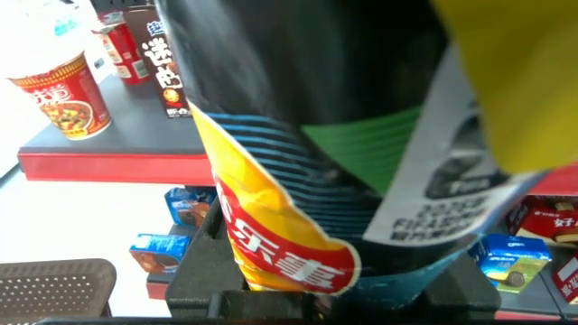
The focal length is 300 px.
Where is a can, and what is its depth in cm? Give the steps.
Pixel: (63, 90)
Edges: (49, 71), (76, 139)
Size in the image = sqrt((76 - 49)^2 + (139 - 71)^2) = 73 px
Physical size ≈ 8.9 cm
Distance from the camera = focal length * physical size / size in the image = 300 * 8.9 / 73 = 36.6 cm
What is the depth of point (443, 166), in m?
0.039
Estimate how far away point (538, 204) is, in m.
0.613
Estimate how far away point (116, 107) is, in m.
0.452
